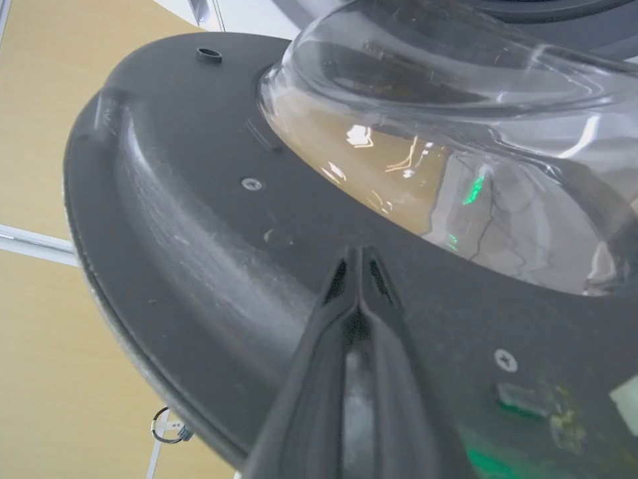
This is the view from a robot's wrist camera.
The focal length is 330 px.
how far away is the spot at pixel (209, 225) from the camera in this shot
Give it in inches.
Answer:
Approx. 5.1in
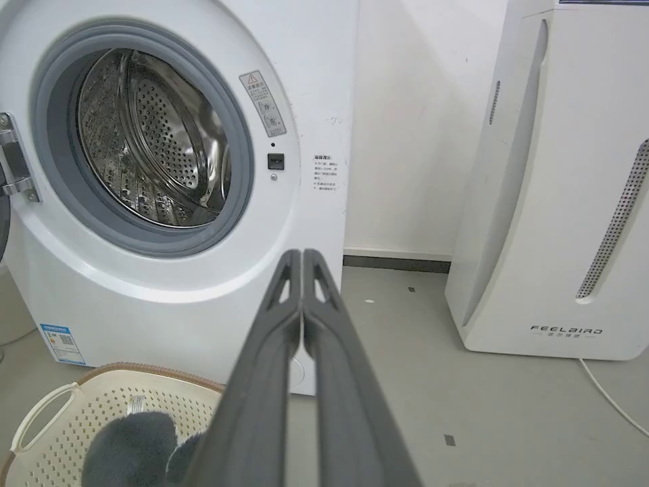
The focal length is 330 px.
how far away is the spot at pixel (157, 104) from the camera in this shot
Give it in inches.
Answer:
Approx. 30.3in
